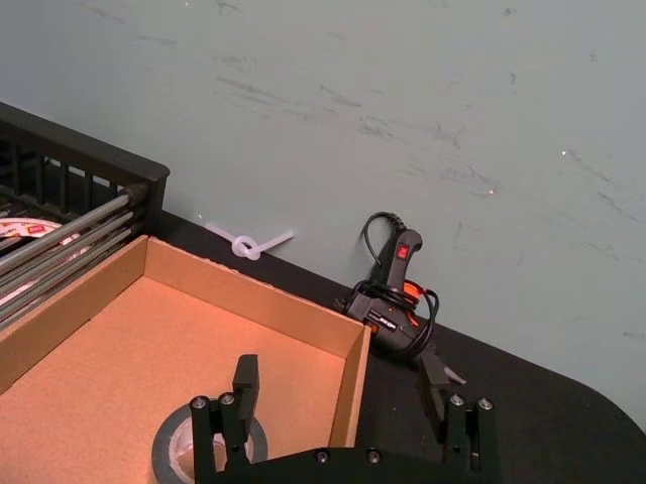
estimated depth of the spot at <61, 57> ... 15.9 in.
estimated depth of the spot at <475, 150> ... 13.4 in.
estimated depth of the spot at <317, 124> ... 14.3 in.
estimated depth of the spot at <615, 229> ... 13.4 in.
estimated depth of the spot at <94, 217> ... 10.3 in.
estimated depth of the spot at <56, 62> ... 16.0 in.
